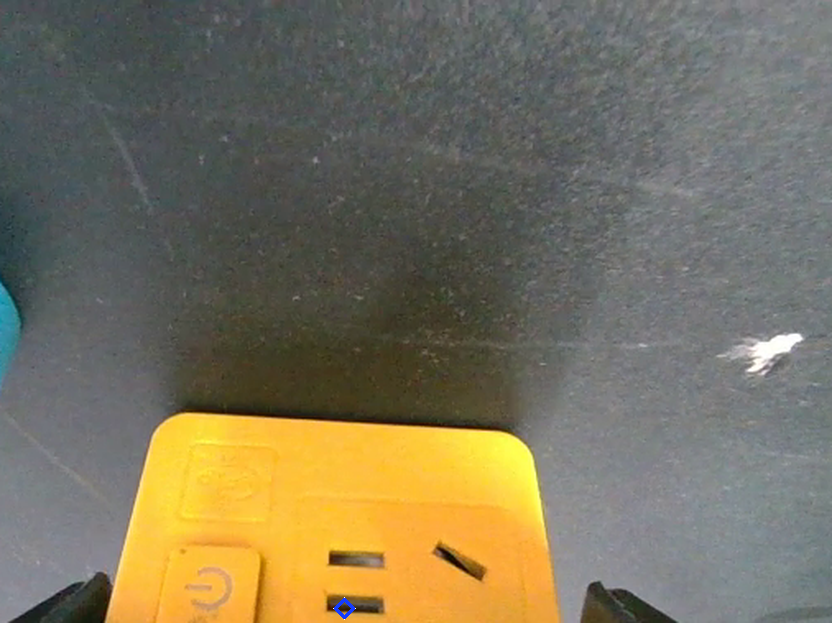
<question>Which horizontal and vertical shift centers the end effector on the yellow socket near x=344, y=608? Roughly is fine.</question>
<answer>left by 0 cm / up by 1 cm</answer>
